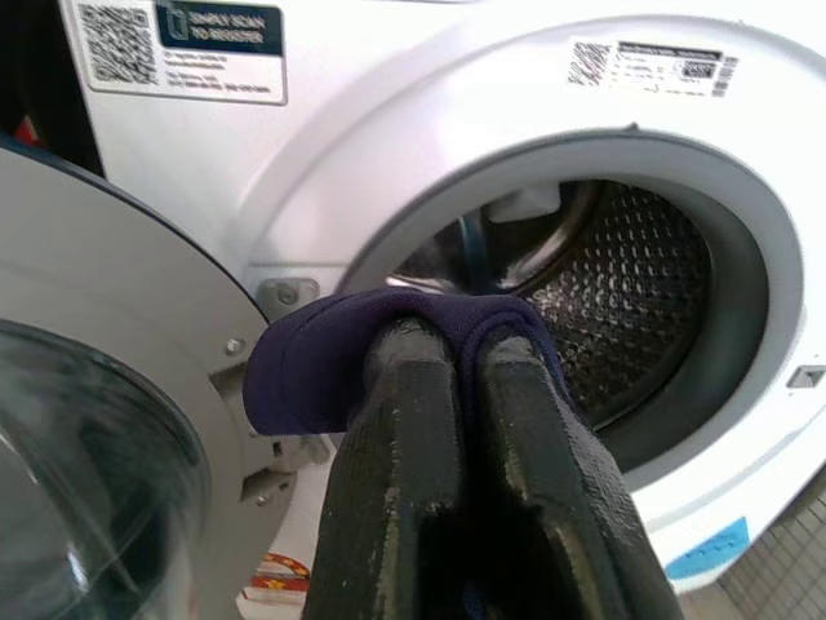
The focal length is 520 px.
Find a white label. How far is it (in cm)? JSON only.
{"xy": [624, 65], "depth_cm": 26.2}
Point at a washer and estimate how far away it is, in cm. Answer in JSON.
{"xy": [640, 136], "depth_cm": 28.6}
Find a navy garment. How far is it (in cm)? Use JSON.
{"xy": [302, 381], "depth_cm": 10.9}
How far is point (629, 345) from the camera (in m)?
0.527
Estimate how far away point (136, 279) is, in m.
0.222
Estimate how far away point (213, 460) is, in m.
0.295
